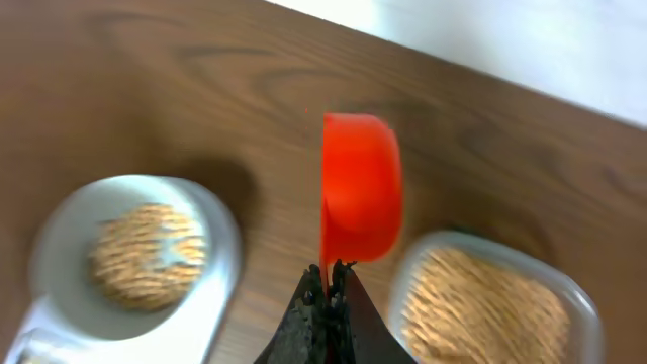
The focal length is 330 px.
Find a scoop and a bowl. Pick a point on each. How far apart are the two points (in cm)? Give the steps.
Scoop: at (360, 153), depth ≈ 12.1 cm
Bowl: at (584, 345), depth ≈ 26.1 cm
Difference across the image ≈ 24.3 cm
Depth difference = 26.1 − 12.1 = 14.0 cm
Straight-line distance = √(difference across the image² + depth difference²) = √(24.3² + 14.0²) = 28.0 cm
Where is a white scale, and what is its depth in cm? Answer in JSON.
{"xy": [77, 330], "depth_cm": 22.7}
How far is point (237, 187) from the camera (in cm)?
34.0
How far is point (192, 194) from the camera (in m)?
0.297
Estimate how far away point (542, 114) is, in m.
0.386
